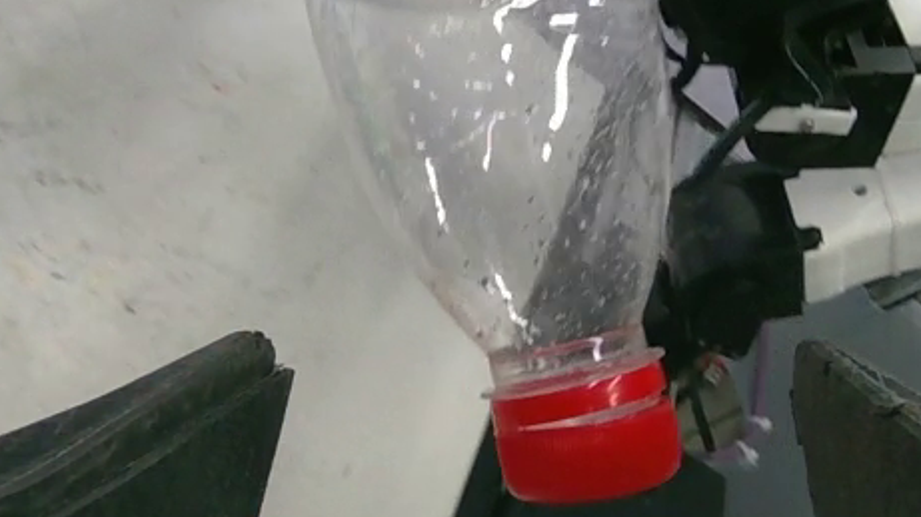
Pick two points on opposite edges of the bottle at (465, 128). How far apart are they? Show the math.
Actual size ≈ 5.4 cm
Opposite edges: (354, 148), (665, 94)
Apparent size = sqrt((665 - 354)^2 + (148 - 94)^2) = 316 px
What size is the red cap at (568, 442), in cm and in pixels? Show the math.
Actual size ≈ 3.0 cm
Opposite edges: (498, 456), (677, 422)
Apparent size = sqrt((677 - 498)^2 + (456 - 422)^2) = 182 px
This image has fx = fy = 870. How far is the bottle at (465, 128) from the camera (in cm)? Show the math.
Distance from the camera = focal length * actual size / apparent size = 870 * 5.4 / 316 = 14.9 cm
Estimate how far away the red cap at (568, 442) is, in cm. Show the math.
Distance from the camera = focal length * actual size / apparent size = 870 * 3.0 / 182 = 14.3 cm
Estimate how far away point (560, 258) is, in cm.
13.8
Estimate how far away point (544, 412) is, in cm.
13.8
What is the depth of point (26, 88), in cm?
40.2
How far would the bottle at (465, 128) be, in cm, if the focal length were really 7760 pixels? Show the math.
Distance from the camera = focal length * actual size / apparent size = 7760 * 5.4 / 316 = 132.6 cm
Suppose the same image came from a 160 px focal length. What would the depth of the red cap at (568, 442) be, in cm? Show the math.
Distance from the camera = focal length * actual size / apparent size = 160 * 3.0 / 182 = 2.6 cm
